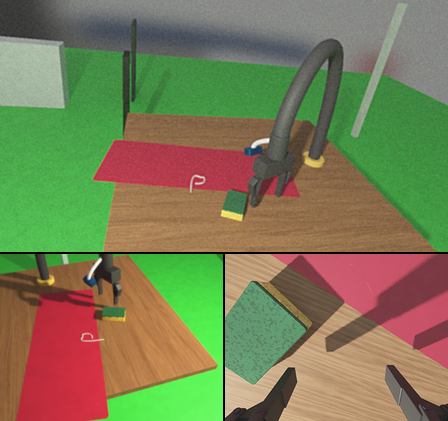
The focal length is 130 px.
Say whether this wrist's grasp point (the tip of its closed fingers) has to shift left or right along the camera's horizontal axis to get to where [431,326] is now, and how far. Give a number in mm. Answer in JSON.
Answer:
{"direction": "right", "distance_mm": 107}

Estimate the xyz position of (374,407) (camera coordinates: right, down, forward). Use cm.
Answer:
(5.9, 10.8, 19.7)

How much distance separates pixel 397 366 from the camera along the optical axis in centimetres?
17.1

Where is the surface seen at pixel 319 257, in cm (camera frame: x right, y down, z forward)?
(-1.7, -7.9, 12.6)

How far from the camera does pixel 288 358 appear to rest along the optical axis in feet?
0.552

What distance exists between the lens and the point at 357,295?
0.455ft

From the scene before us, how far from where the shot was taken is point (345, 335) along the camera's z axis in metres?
0.156

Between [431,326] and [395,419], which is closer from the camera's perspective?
[431,326]

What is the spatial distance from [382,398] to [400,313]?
0.415 ft

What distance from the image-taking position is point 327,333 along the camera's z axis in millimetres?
155

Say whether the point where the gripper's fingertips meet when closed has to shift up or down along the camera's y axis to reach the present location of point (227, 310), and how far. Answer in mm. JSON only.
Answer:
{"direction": "up", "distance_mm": 72}

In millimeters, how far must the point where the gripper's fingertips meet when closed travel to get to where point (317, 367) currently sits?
43

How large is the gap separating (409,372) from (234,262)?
0.794 ft

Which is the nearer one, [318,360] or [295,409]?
[318,360]

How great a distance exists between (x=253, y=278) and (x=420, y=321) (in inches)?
7.53

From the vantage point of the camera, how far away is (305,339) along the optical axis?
0.159 m

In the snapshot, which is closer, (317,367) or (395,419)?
(317,367)

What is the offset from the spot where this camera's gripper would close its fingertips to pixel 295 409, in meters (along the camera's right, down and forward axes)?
(-0.069, 0.074, 0.059)

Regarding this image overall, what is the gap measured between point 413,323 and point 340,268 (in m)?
0.103

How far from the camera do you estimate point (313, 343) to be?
160 millimetres

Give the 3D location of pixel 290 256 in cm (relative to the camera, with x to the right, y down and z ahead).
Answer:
(-4.6, -8.0, 12.6)

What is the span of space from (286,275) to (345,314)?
0.075 meters

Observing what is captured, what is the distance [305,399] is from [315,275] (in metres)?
0.173

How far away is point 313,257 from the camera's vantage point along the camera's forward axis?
126 millimetres

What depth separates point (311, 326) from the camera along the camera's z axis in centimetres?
15.3
